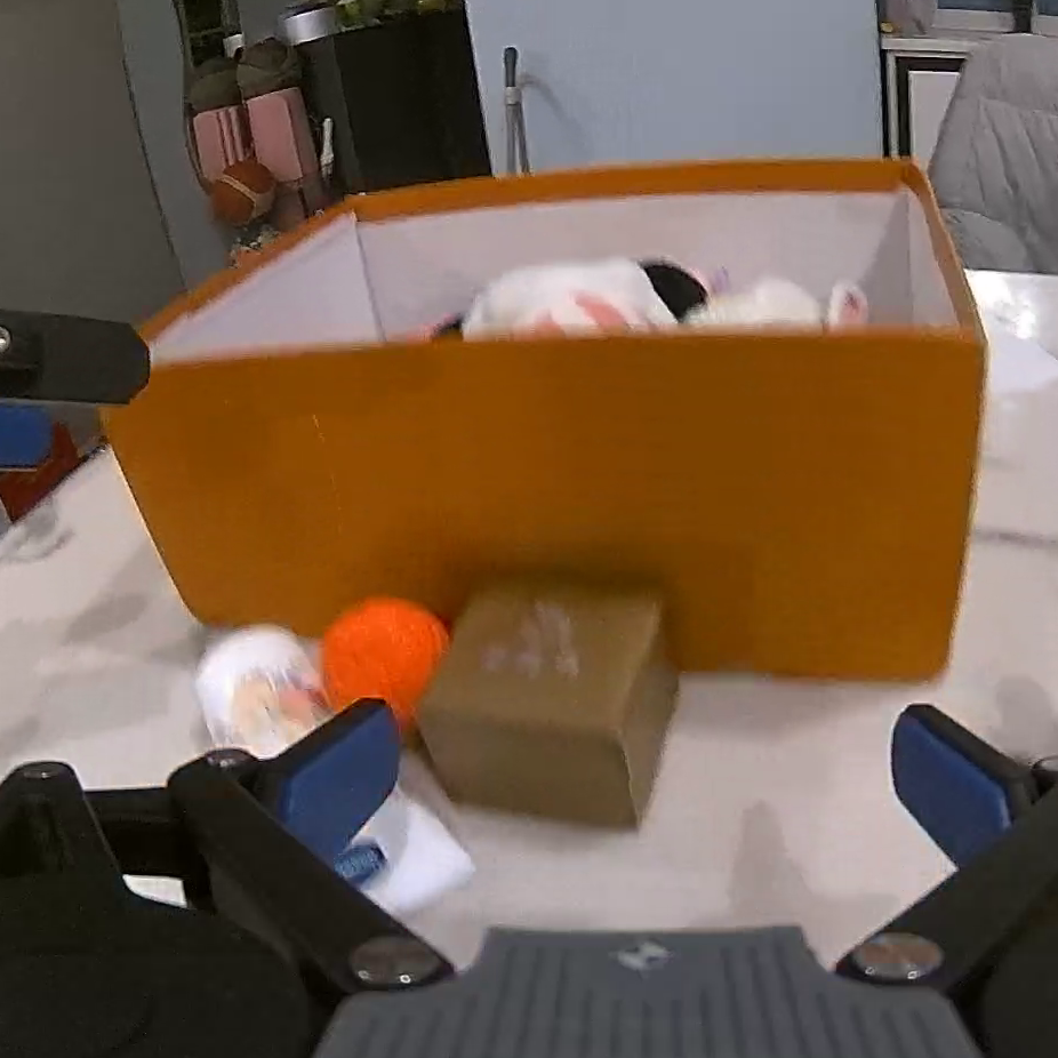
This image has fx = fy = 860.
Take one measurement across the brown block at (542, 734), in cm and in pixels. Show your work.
Actual size ≈ 6.6 cm
Endpoints: (528, 817), (568, 586)
Apparent size = √((568 - 528)² + (817 - 586)²) = 234 px
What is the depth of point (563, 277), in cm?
30.3
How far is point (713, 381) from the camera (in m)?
0.207
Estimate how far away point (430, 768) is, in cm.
24.7
